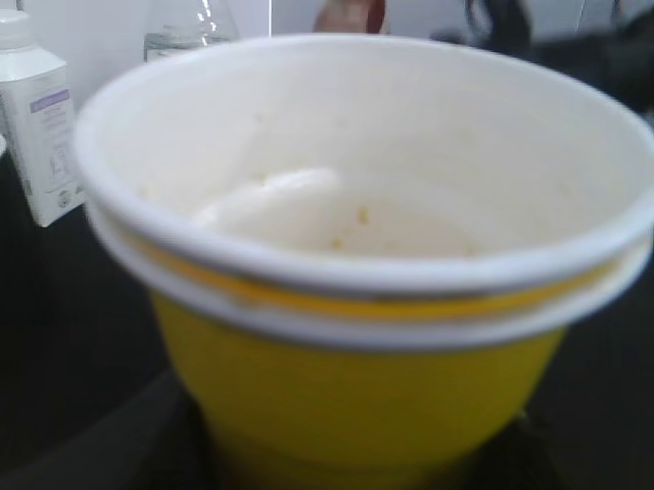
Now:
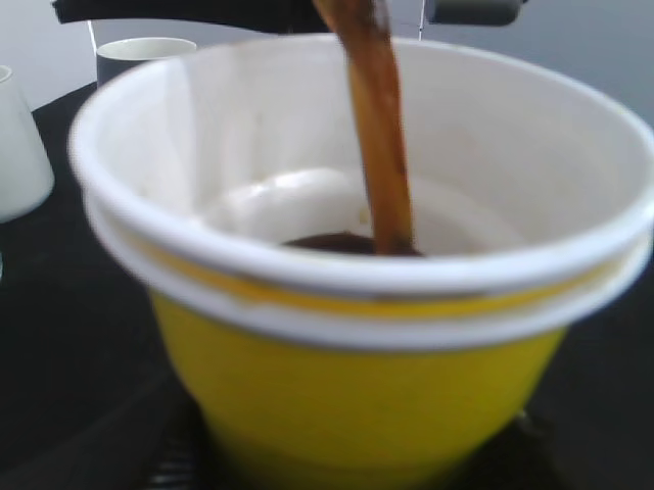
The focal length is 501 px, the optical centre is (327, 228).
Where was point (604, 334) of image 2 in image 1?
out of view
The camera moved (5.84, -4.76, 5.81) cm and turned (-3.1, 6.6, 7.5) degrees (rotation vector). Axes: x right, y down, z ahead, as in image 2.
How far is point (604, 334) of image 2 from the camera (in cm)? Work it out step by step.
In image 1: out of view, so can't triangulate
Depth ≈ 26.2 cm
